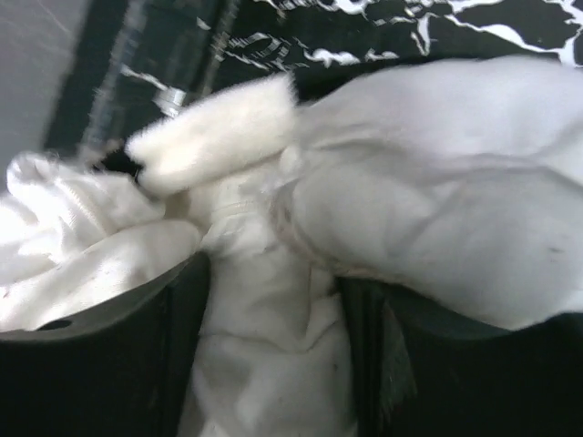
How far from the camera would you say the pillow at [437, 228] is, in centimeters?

9.0 centimeters

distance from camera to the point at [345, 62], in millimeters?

221 millimeters

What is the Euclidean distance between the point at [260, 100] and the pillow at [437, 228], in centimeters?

6.6 centimeters

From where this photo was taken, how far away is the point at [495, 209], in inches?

3.4 inches

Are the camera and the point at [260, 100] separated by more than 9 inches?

No

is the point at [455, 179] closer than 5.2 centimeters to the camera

No

